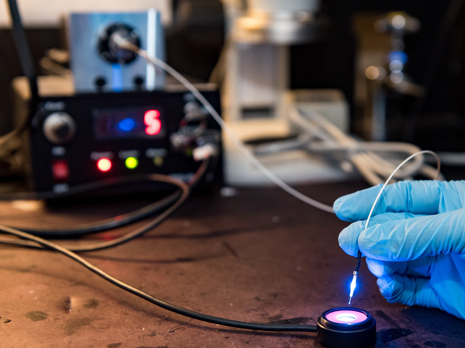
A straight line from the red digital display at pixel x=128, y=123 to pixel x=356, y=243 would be thirty-four centimetres long.
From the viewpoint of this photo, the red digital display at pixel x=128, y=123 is eighty centimetres away.
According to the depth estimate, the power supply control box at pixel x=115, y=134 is eighty centimetres from the camera.
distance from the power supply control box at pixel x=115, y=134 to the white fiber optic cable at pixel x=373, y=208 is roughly thirty-four centimetres
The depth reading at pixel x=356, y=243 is fifty-four centimetres.
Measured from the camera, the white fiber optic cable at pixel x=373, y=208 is fifty-six centimetres away.
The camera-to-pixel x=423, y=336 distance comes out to fifty-four centimetres.
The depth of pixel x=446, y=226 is fifty-two centimetres.
